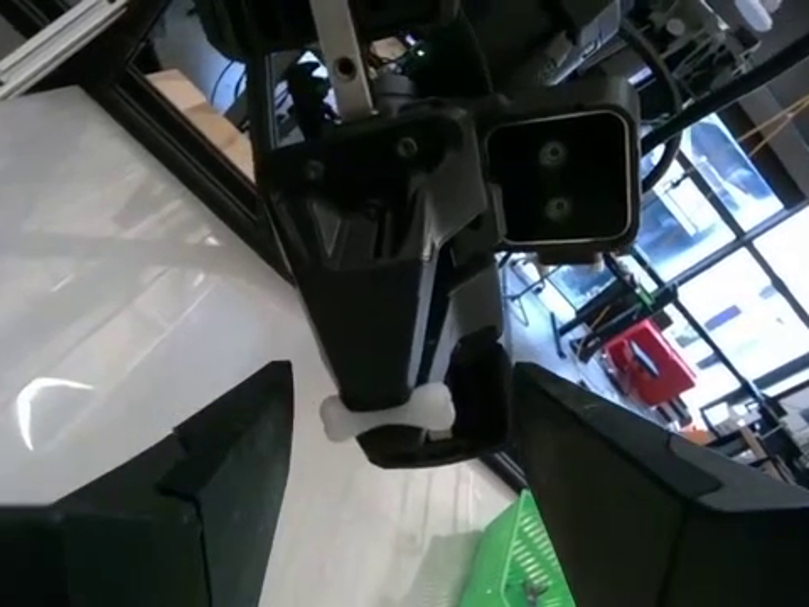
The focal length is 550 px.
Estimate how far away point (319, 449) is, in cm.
44.4
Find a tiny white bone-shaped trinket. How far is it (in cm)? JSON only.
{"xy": [398, 415], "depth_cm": 10.3}
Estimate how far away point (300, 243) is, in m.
0.13
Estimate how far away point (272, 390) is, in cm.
9.0
